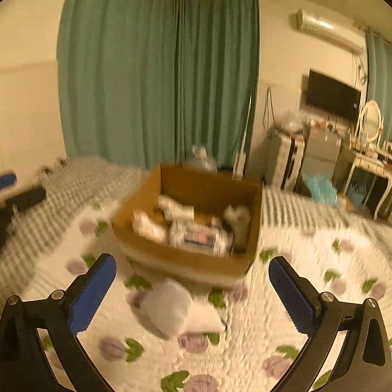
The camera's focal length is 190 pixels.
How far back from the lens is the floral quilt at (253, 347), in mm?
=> 198 millimeters
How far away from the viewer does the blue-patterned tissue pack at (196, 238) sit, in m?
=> 0.301 meters
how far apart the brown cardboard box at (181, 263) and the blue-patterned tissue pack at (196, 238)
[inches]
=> 2.4 inches
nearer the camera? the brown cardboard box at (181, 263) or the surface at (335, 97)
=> the brown cardboard box at (181, 263)
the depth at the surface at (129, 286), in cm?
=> 28.3 centimeters
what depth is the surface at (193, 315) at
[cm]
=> 21.1 centimeters
